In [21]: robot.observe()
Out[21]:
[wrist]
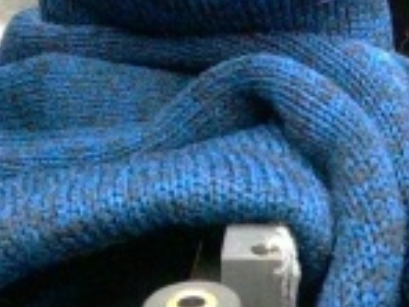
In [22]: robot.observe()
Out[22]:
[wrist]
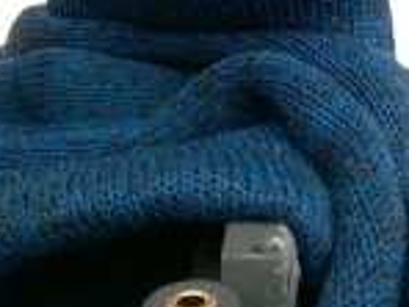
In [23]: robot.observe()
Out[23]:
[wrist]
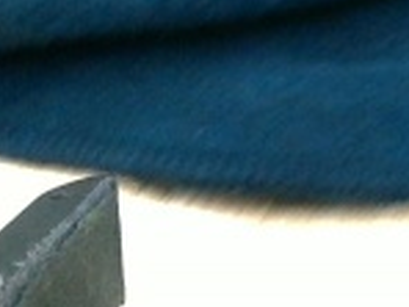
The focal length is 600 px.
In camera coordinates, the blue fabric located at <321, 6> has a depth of 14 cm.
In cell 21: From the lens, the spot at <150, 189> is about 9 cm away.
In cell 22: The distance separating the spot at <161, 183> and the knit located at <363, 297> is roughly 3 cm.
